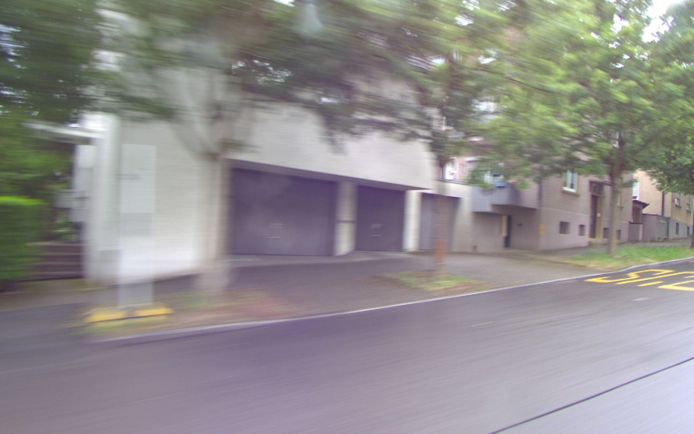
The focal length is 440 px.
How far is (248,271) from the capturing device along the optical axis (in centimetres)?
1030

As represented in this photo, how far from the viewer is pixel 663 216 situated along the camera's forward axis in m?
30.2

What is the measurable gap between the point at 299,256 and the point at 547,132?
24.9 ft

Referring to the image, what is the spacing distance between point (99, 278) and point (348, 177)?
25.9 feet

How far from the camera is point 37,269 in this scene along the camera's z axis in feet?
33.1

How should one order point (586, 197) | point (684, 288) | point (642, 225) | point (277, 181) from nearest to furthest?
point (684, 288), point (277, 181), point (586, 197), point (642, 225)

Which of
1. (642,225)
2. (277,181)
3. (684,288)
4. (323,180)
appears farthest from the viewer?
(642,225)

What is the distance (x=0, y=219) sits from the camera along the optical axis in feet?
27.4

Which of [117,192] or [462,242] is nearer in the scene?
[117,192]

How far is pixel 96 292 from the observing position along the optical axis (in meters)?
8.44

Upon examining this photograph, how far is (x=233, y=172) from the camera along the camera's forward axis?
12.7 metres

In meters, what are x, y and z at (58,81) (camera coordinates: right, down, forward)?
(-4.86, -2.19, 7.39)

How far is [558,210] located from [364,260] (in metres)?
11.8

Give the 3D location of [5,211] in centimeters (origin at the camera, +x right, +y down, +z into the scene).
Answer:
(-652, -10, 840)

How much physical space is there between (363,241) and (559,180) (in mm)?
10538

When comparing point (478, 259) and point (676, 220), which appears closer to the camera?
point (478, 259)

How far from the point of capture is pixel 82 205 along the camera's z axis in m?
12.8

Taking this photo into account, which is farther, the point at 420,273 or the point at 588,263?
the point at 588,263

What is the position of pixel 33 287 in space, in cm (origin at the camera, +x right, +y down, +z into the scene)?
(-633, 136, 891)

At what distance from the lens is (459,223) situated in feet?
59.9

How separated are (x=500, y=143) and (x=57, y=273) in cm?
1226

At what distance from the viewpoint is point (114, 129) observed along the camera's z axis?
9.53 metres

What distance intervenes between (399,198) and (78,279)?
34.6ft
